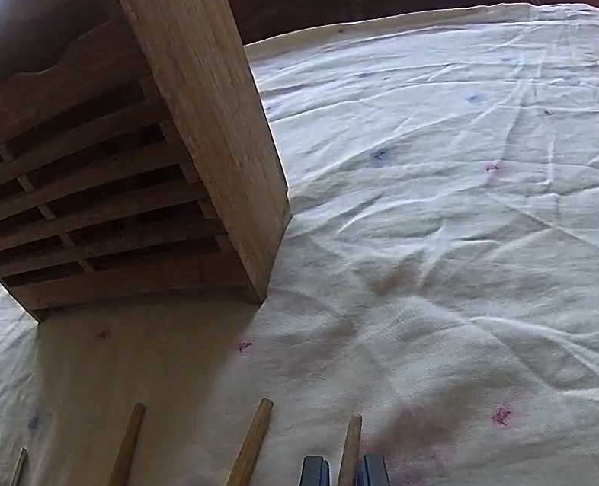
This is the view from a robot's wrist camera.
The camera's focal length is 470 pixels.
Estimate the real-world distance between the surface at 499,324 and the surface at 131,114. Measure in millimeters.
Just about 131 millimeters.
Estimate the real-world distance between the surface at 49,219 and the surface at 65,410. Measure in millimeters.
Just about 78 millimeters.
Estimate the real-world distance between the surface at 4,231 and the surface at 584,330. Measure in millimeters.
Just about 230 millimeters.
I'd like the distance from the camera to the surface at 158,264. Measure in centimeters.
That's 17.7 centimeters.
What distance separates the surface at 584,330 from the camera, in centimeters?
Looks like 12.6 centimeters.
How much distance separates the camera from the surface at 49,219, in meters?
I'd say 0.170 meters.
